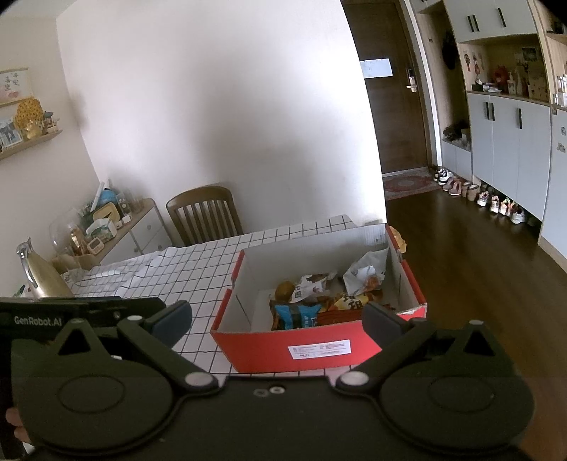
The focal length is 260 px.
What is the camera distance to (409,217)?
2070 millimetres

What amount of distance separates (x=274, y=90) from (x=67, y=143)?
1264 mm

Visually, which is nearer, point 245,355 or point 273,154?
point 245,355

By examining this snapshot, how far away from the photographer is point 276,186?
4.623 ft

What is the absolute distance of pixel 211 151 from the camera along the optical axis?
1.325m

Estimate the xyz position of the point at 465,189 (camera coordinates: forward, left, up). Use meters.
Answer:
(2.036, -1.806, 0.509)

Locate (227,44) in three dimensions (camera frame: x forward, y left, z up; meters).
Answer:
(1.024, 0.250, 0.980)

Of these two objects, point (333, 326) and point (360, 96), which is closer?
point (333, 326)

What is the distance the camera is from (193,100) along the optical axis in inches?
46.49

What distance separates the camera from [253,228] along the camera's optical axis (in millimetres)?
1543

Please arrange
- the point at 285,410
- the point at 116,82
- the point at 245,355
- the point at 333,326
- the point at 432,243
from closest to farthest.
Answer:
the point at 285,410
the point at 333,326
the point at 245,355
the point at 116,82
the point at 432,243

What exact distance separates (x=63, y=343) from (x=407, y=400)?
0.096 m

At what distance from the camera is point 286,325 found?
1.196 feet

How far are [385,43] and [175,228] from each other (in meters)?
2.845

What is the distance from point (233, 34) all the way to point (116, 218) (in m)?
1.166

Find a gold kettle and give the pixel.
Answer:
[39,273]

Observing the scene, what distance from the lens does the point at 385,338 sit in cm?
10.2

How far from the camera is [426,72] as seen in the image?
6.835 feet
